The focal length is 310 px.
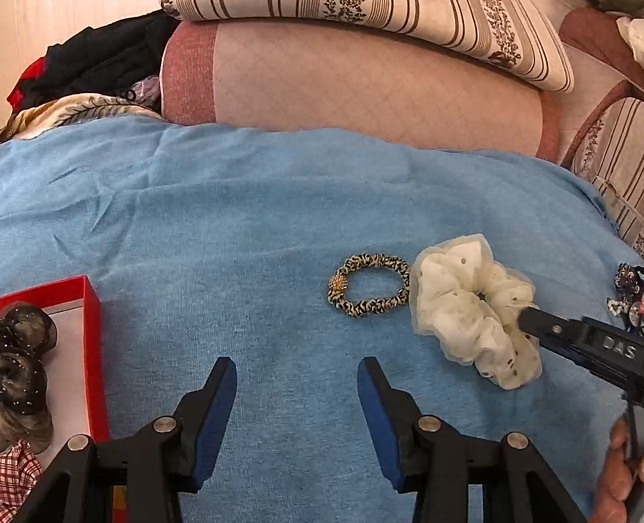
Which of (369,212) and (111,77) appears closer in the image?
(369,212)

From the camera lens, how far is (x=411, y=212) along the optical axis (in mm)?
303

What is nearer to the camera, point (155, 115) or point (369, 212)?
point (369, 212)

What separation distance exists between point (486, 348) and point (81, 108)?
2.051 feet

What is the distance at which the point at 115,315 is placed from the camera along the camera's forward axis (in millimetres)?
176

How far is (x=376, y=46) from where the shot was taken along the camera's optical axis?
0.392 m

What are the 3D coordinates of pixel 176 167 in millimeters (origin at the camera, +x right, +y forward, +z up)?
(-160, 305, 108)

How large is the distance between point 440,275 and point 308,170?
199 millimetres

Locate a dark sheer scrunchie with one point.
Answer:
[1,350]

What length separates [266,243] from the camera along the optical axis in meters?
0.242

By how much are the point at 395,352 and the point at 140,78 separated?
589 millimetres

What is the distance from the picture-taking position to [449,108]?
0.454m

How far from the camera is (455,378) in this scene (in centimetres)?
18.6

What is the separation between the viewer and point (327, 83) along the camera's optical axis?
416 millimetres

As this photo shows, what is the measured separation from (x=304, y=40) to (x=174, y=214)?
338mm

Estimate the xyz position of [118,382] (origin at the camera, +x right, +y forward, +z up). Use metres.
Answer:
(-0.123, 0.146, -0.072)

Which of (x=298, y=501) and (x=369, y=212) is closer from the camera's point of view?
(x=298, y=501)

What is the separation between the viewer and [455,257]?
199 millimetres
